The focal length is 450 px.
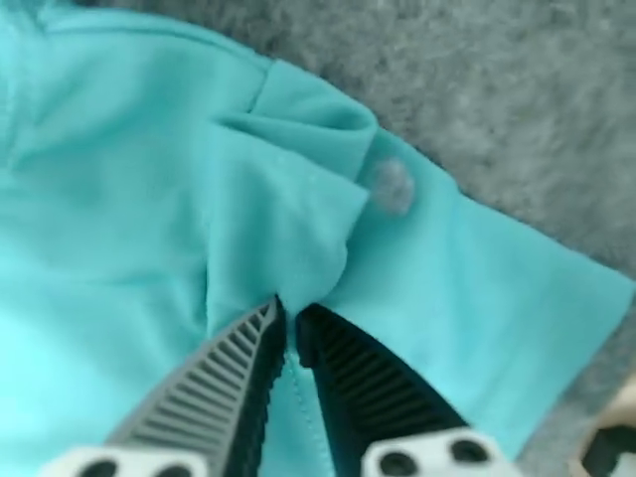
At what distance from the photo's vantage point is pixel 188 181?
4.43 inches

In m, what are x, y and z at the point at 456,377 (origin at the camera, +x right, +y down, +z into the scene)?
(0.040, 0.038, 0.126)

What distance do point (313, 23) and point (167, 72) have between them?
1.39 inches

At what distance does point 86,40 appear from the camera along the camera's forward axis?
0.326 ft

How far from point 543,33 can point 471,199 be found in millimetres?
40

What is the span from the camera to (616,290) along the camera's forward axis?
116mm

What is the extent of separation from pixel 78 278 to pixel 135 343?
24mm

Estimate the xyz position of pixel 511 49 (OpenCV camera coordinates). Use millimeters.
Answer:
(45, -44, 103)

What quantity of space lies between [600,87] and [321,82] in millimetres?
65

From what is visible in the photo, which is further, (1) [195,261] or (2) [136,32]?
(1) [195,261]

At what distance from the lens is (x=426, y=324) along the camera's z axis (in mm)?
121

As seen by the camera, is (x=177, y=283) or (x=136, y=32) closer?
(x=136, y=32)

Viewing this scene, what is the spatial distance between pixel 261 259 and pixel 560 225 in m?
0.077

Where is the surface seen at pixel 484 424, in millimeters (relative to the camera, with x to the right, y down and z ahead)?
(48, 52, 127)

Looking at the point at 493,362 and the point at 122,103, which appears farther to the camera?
the point at 493,362

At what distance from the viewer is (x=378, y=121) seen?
0.357 ft

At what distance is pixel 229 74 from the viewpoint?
102 mm

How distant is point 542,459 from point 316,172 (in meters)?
0.111

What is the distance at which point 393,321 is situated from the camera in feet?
0.398

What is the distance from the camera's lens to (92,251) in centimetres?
11.8

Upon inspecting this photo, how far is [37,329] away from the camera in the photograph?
0.410ft
